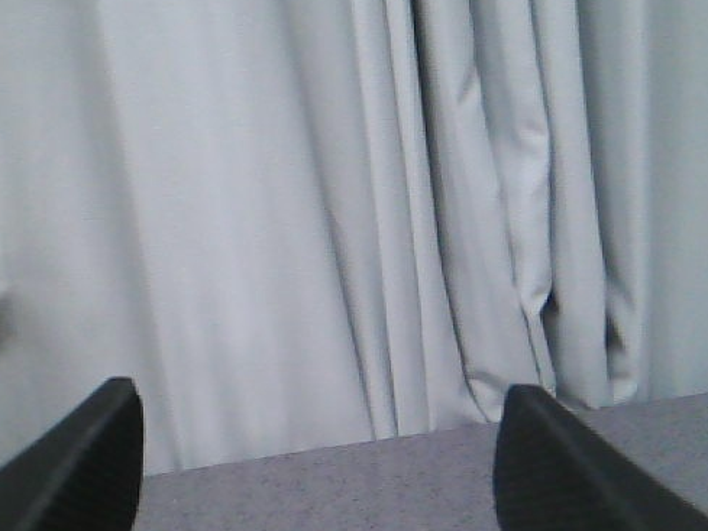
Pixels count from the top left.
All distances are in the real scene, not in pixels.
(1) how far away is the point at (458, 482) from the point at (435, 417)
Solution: Roughly 87mm
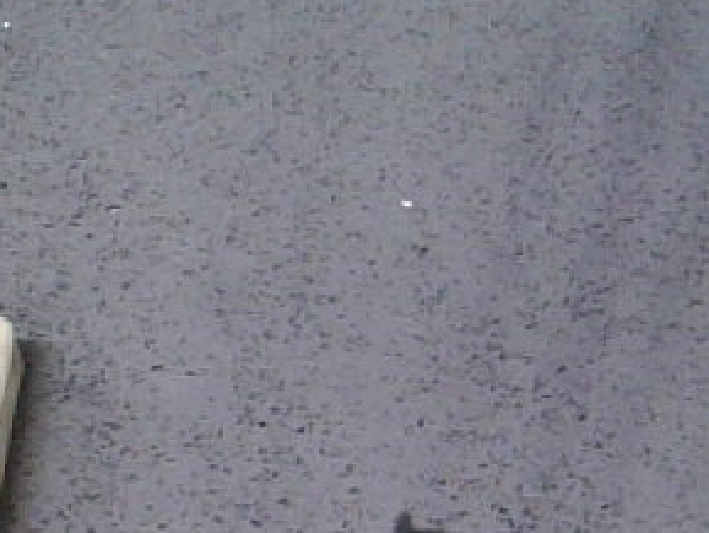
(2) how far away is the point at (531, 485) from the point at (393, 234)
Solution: Roughly 106mm
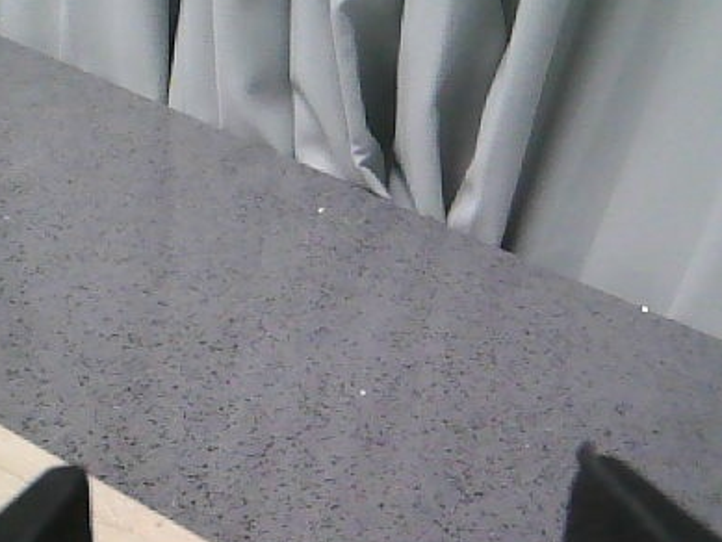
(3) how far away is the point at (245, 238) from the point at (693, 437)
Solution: Roughly 279mm
